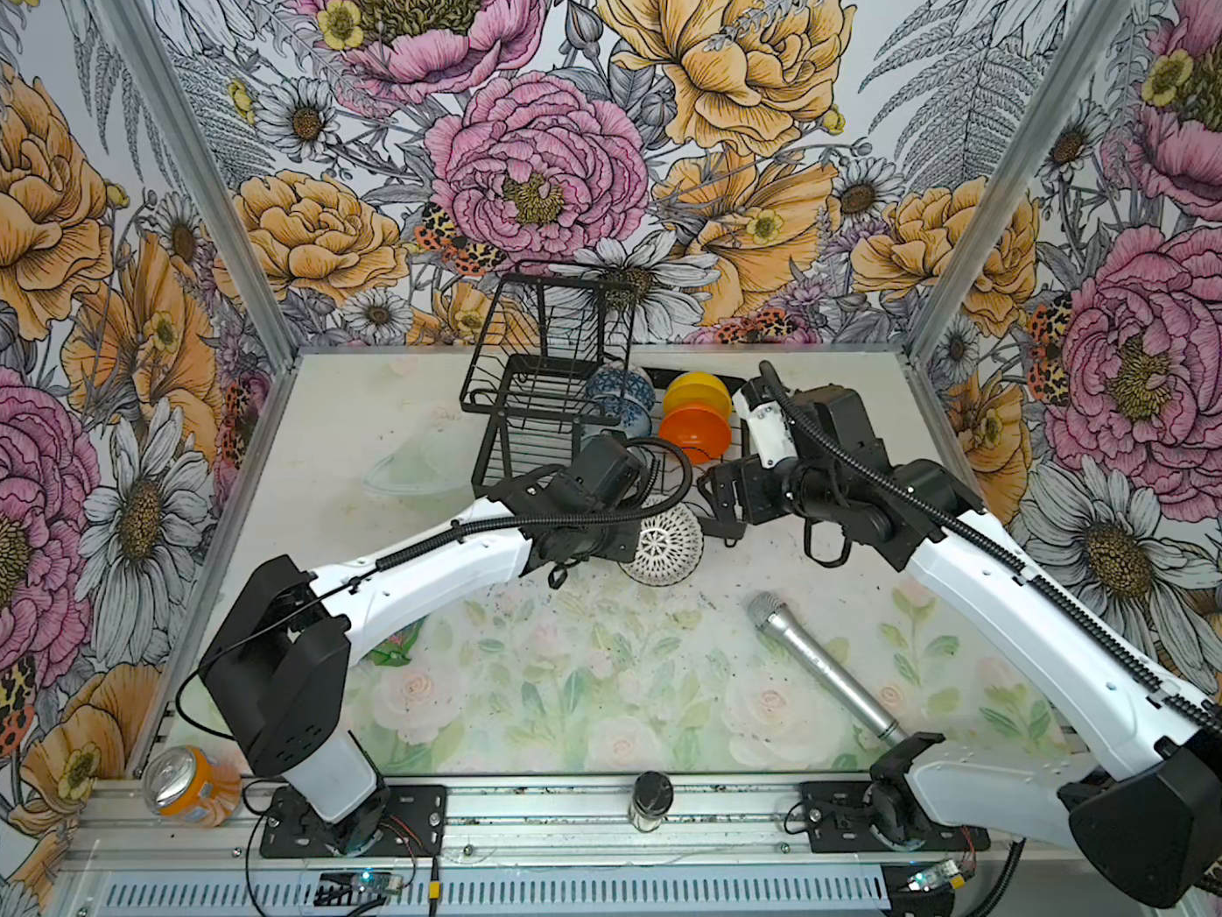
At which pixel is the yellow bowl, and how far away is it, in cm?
(691, 386), 105.1 cm
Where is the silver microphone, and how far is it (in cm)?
(771, 613), 87.2 cm
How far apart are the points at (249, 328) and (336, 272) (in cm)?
18.5
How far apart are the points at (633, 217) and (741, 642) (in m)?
0.660
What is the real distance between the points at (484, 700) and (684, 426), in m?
0.486
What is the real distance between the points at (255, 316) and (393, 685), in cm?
69.2
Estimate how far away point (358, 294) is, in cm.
118.5
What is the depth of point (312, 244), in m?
1.106
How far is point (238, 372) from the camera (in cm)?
112.5
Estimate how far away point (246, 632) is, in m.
0.464
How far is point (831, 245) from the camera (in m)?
1.111
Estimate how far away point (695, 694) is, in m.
0.848
